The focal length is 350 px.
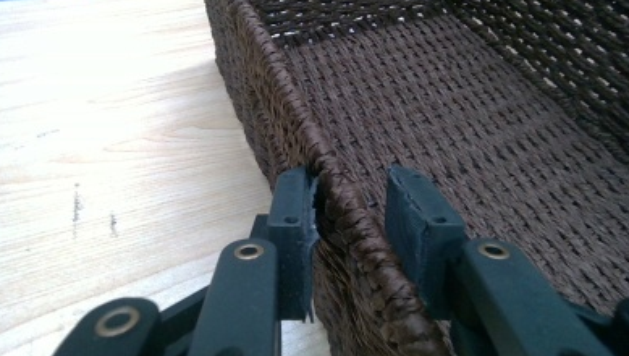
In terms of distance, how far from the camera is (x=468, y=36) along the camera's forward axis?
1.069 ft

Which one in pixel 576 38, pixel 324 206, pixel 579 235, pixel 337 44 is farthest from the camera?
pixel 337 44

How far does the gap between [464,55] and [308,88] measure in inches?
5.75

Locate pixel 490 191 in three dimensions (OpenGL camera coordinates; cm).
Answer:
(11.4, -0.9, -22.7)

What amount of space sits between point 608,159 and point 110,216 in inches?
13.10

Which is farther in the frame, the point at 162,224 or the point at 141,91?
the point at 141,91

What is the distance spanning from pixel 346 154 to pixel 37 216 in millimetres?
196

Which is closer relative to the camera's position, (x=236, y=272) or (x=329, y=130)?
(x=236, y=272)

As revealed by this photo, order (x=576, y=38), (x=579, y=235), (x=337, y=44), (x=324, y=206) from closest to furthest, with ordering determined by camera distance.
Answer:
(x=324, y=206), (x=579, y=235), (x=576, y=38), (x=337, y=44)

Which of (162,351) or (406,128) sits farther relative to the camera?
(406,128)

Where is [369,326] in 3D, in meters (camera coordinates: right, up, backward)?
(0.013, -0.036, -0.085)

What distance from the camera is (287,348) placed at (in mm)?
173

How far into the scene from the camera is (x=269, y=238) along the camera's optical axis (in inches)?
2.97

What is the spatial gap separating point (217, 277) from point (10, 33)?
15.53 inches

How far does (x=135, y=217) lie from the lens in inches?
8.36

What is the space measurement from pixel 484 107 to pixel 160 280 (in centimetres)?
25.6

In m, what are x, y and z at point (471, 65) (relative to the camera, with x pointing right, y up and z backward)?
(0.135, 0.097, -0.301)

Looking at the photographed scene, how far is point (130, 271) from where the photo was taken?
0.193m

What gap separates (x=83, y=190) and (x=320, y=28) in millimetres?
227

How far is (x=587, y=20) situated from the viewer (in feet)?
0.806

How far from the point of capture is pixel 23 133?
247 millimetres

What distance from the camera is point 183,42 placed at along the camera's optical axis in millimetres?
324

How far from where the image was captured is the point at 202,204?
0.221 metres
